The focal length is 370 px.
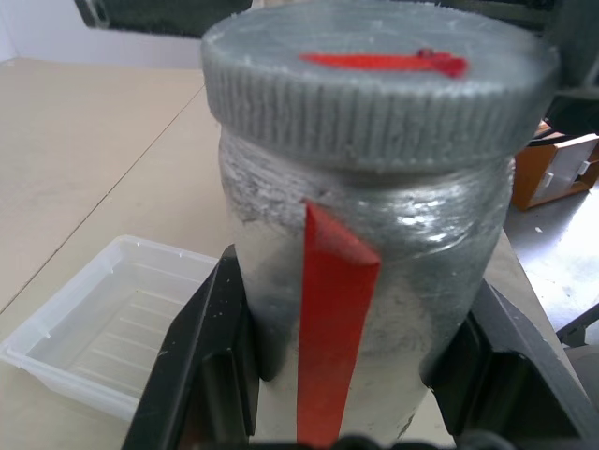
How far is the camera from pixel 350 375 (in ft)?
0.210

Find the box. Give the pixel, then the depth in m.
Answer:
[104, 332], 0.252 m

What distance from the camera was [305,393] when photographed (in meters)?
0.068

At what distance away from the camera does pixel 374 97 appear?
4.6cm

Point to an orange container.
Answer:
(562,159)

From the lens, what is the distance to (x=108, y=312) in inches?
10.26

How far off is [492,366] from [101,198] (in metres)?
0.401

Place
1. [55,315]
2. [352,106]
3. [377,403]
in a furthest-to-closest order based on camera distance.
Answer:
[55,315] > [377,403] > [352,106]

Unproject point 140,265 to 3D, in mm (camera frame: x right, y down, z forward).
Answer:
(-119, 29, 270)

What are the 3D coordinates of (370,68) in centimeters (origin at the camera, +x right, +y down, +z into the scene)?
(0.9, -2.1, 4.8)

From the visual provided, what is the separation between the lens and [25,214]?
1.161 ft

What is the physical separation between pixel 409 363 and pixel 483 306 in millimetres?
18

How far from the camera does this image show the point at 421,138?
0.049m

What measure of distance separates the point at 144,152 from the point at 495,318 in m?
0.466

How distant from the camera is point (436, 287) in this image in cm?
5.6

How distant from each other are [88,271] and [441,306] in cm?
24.3

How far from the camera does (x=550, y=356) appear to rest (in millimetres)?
61

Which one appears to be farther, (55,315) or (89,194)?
(89,194)

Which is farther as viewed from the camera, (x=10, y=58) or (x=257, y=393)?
(x=10, y=58)

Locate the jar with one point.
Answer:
(365, 254)
